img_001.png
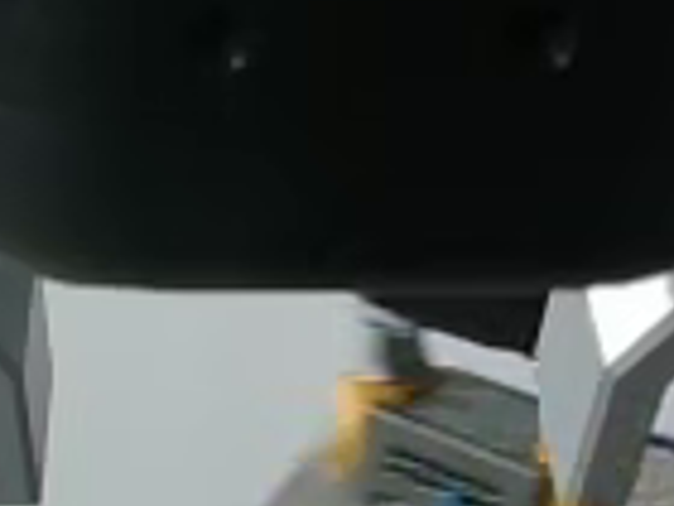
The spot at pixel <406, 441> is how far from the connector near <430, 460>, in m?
The distance from the connector near <430, 460> to the spot at pixel <406, 441> is 0.007 m.
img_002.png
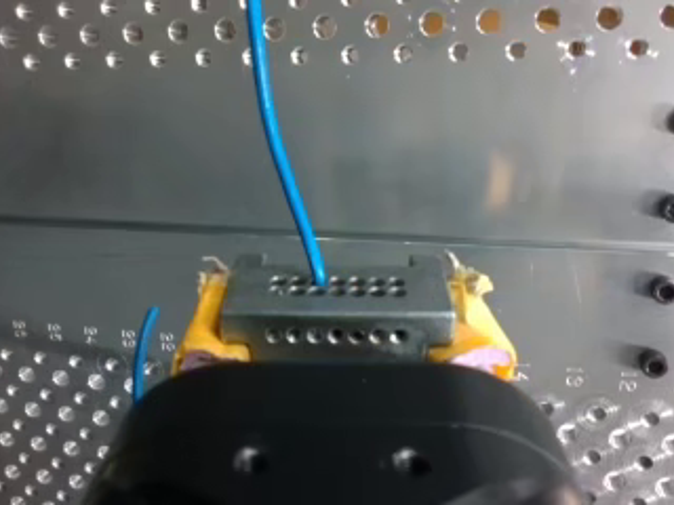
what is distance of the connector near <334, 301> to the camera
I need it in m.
The z-distance from the camera to the connector near <334, 301> is 0.119 m.
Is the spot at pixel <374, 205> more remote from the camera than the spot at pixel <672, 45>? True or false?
True
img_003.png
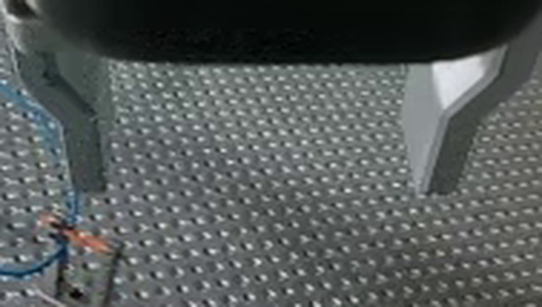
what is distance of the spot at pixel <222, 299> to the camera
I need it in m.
The depth of the spot at pixel <222, 299> is 0.573 m.
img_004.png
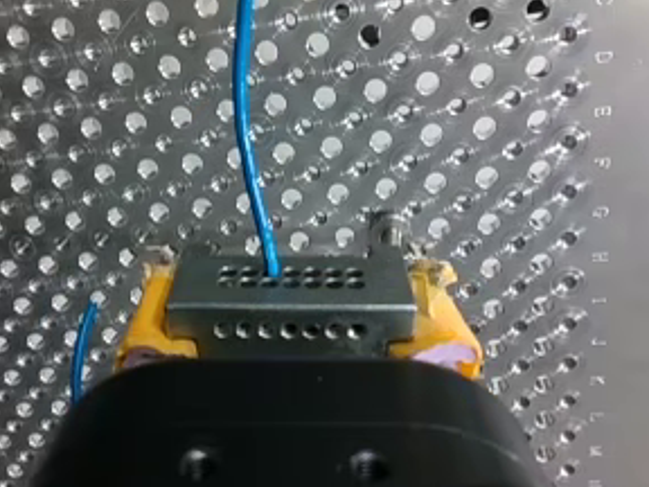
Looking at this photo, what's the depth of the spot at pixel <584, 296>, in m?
The z-distance from the camera to the spot at pixel <584, 296> is 0.320 m.
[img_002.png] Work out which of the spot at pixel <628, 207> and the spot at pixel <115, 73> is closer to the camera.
Depth-wise, of the spot at pixel <628, 207> and the spot at pixel <115, 73>, the nearer is the spot at pixel <628, 207>.
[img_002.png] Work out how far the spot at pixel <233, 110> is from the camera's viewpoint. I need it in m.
The camera sees the spot at pixel <233, 110> at a depth of 0.263 m.
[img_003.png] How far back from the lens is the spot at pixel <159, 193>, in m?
As far as I can tell, the spot at pixel <159, 193> is 0.631 m from the camera.
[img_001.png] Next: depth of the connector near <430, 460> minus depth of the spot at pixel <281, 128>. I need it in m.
The camera's distance to the connector near <430, 460> is greater than its distance to the spot at pixel <281, 128> by 0.250 m.
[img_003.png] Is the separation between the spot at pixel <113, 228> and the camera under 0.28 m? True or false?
False
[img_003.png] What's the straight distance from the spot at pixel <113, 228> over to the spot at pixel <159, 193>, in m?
The spot at pixel <113, 228> and the spot at pixel <159, 193> sit about 0.050 m from each other.
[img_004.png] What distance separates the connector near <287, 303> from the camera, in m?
Looking through the camera, the connector near <287, 303> is about 0.115 m away.
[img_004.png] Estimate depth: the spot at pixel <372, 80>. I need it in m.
The camera sees the spot at pixel <372, 80> at a depth of 0.273 m.
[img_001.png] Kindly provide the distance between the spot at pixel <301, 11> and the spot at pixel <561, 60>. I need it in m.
The straight-line distance between the spot at pixel <301, 11> and the spot at pixel <561, 60> is 0.015 m.
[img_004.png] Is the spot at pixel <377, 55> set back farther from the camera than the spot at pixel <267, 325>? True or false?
True
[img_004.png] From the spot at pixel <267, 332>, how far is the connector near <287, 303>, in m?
The distance from the spot at pixel <267, 332> to the connector near <287, 303> is 0.007 m.
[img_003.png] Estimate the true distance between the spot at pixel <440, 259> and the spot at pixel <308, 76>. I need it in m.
The segment joining the spot at pixel <440, 259> and the spot at pixel <308, 76> has a length of 0.219 m.
